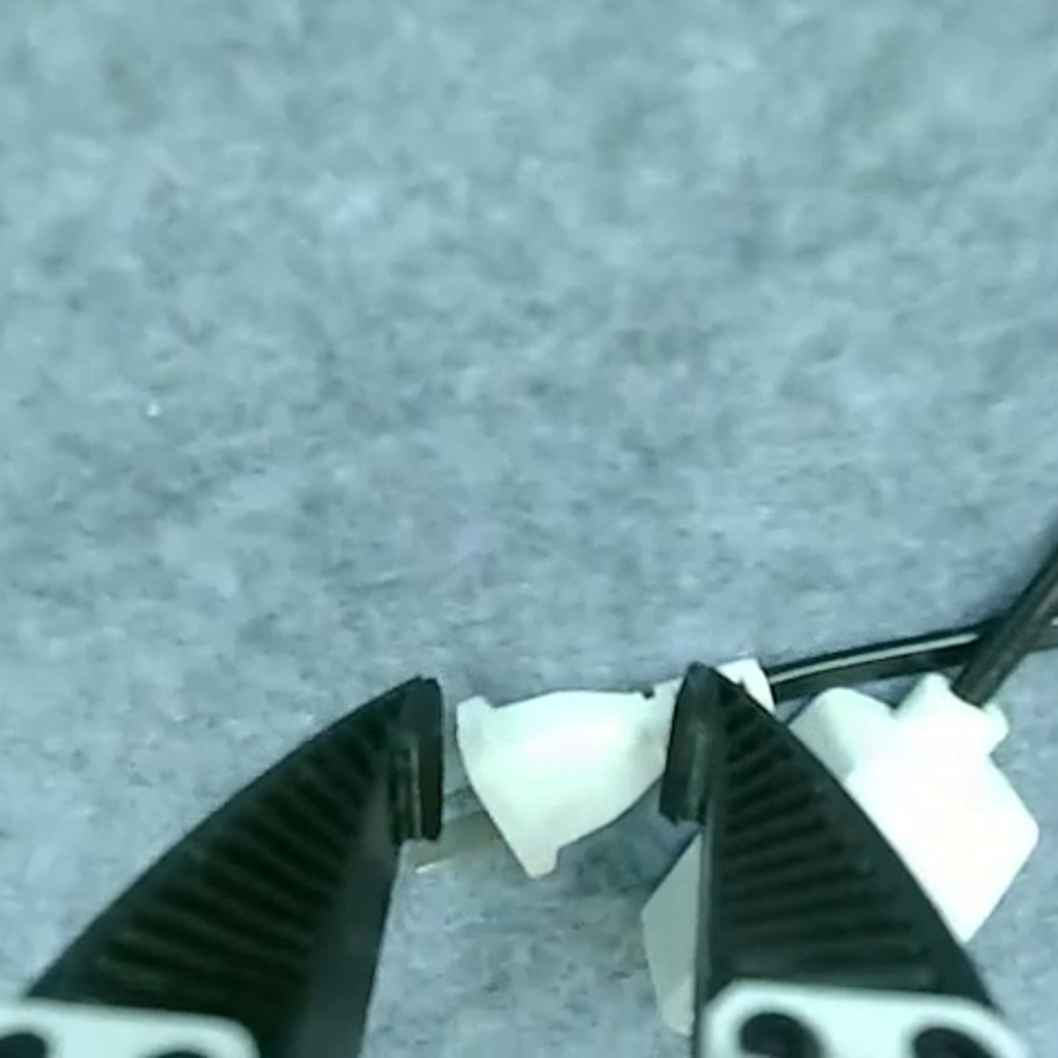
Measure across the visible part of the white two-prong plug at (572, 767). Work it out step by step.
Actual size ≈ 2.2 cm
Endpoints: (566, 693), (579, 838)
Size in the image = √((579 - 566)² + (838 - 693)²) = 146 px
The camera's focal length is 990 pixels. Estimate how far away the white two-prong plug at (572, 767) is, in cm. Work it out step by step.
Distance from the camera = focal length · actual size / size in the image = 990 · 2.2 / 146 = 14.9 cm
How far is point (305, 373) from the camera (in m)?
0.13
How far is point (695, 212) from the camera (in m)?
0.12
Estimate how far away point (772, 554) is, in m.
0.14
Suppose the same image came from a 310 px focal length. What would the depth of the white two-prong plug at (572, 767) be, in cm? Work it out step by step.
Distance from the camera = focal length · actual size / size in the image = 310 · 2.2 / 146 = 4.7 cm
